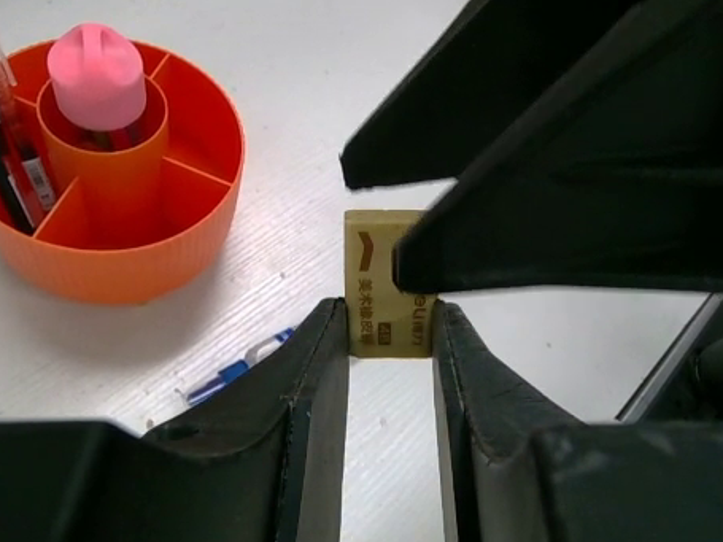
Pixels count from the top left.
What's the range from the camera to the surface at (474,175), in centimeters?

11.0 centimeters

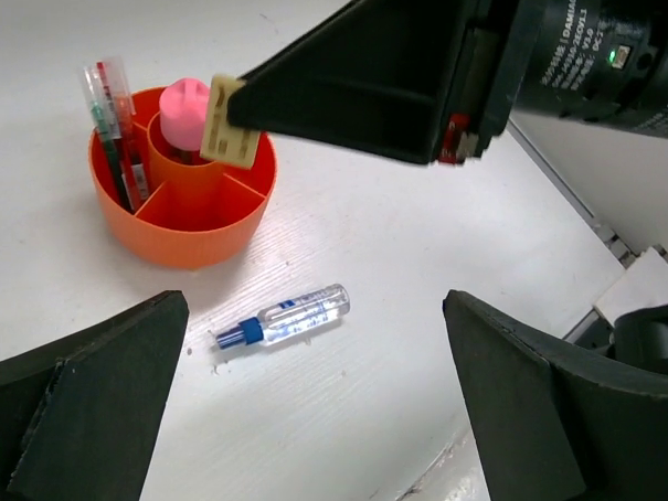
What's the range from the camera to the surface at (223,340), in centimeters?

36.6 centimeters

